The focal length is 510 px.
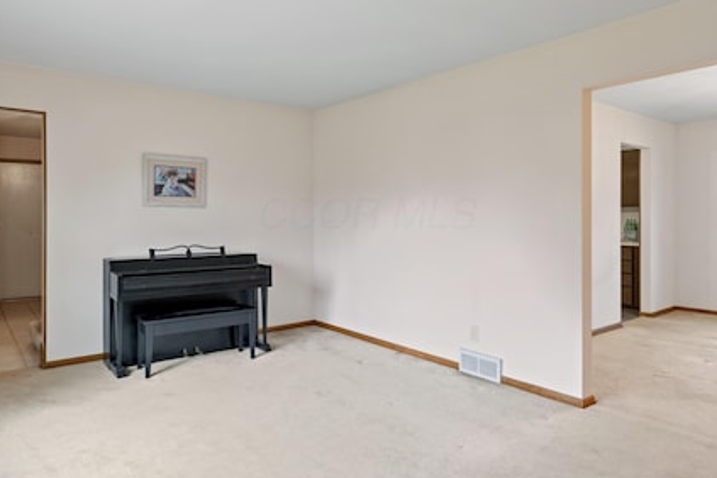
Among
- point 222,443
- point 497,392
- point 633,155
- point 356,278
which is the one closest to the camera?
point 222,443

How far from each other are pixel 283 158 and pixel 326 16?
8.63ft

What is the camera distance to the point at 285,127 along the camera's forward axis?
5503 mm

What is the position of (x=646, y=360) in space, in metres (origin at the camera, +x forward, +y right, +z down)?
(4.39, 2.45, 1.02)

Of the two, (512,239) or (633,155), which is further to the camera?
(633,155)

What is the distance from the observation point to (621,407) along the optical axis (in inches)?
131

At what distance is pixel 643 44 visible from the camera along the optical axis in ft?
9.62

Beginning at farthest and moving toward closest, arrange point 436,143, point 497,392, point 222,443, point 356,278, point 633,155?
point 633,155 > point 356,278 > point 436,143 > point 497,392 > point 222,443

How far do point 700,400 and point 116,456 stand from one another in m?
3.57

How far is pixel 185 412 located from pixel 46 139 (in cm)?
250

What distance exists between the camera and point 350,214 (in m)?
5.29

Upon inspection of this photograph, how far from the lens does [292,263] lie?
5606 millimetres

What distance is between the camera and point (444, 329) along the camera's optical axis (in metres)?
4.28

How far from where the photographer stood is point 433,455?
269 cm

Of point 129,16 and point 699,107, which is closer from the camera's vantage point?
point 129,16

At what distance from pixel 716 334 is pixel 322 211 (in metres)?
4.28

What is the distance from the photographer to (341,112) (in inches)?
210

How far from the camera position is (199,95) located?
16.0 ft

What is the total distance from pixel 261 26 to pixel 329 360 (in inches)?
106

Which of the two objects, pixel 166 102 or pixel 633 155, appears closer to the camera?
pixel 166 102

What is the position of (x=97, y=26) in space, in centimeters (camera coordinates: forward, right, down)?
(313, -161, -131)

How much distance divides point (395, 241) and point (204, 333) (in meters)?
1.90

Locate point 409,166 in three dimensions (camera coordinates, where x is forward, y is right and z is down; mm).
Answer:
(4593, 460, -655)
